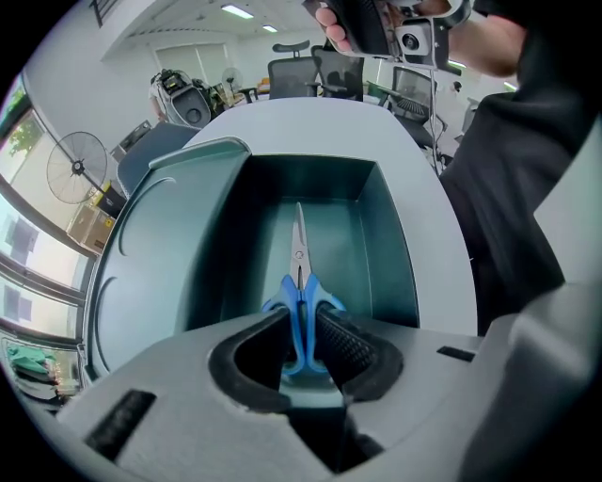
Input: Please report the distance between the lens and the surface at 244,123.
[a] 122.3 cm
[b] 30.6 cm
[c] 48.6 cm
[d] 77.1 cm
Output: b
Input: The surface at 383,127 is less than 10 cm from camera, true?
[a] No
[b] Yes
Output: a
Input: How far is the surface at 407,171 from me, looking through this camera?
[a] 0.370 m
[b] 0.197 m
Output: b
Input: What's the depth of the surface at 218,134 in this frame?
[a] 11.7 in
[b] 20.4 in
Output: a
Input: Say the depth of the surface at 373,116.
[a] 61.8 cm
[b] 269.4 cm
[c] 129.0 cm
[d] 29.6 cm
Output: d
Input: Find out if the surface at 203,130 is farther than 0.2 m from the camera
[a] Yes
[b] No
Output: a
